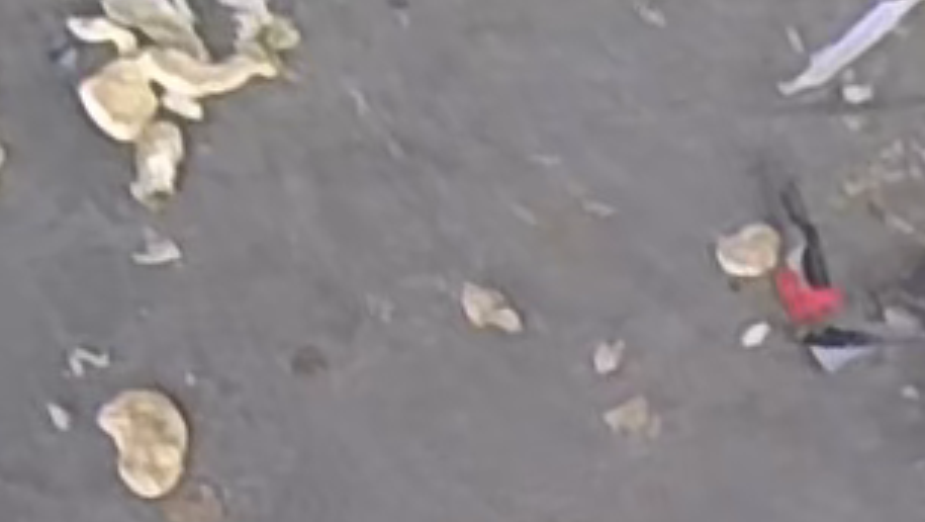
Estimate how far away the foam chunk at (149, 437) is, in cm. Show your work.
Edges: (143, 387), (143, 499)
Real span ≈ 3.1 cm
Span in pixels = 499 − 387 = 112 px
Focal length ≈ 1820 px
Depth = focal length × real span ÷ span in pixels = 1820 × 3.1 ÷ 112 = 50.4 cm
